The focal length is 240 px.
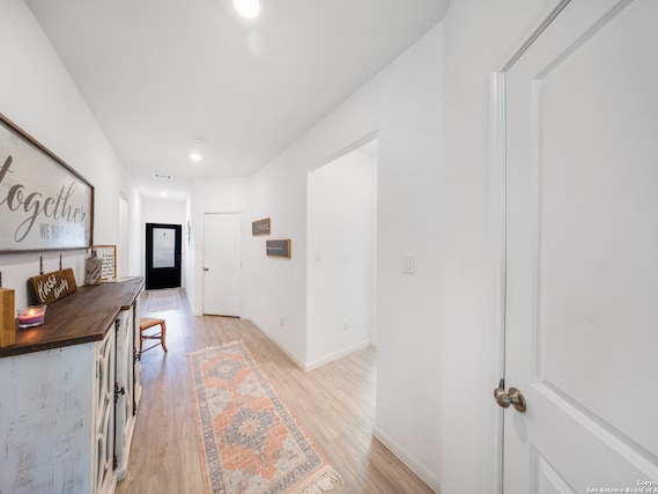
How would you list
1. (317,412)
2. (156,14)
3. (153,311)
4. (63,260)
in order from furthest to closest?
1. (153,311)
2. (317,412)
3. (63,260)
4. (156,14)

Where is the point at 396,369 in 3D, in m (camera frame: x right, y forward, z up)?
(0.42, 1.58, -0.80)

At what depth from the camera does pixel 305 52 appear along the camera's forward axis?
1.46 meters

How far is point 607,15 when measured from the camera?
56cm

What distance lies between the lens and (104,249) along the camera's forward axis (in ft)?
7.13

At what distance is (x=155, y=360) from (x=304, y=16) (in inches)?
133

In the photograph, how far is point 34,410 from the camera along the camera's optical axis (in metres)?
0.68

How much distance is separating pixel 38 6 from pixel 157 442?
8.32 ft

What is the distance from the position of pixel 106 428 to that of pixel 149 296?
5.41 m

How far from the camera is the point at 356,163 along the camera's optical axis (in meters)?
3.02

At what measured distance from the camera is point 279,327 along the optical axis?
3.08 metres

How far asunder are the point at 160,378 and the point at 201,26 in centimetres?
284

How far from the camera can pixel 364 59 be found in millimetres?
1559

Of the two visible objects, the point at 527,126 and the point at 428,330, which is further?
the point at 428,330

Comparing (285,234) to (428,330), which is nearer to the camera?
(428,330)

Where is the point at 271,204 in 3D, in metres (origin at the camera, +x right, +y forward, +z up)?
(-0.83, 3.29, 0.60)

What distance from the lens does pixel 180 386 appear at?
213 cm

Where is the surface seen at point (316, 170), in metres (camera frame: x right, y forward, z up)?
(-0.16, 2.57, 0.83)

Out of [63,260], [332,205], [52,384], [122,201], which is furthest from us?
[122,201]

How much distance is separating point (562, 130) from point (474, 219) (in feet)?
1.28

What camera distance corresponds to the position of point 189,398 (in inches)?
78.0

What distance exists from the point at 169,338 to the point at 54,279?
7.76ft

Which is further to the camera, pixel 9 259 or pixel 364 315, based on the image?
pixel 364 315
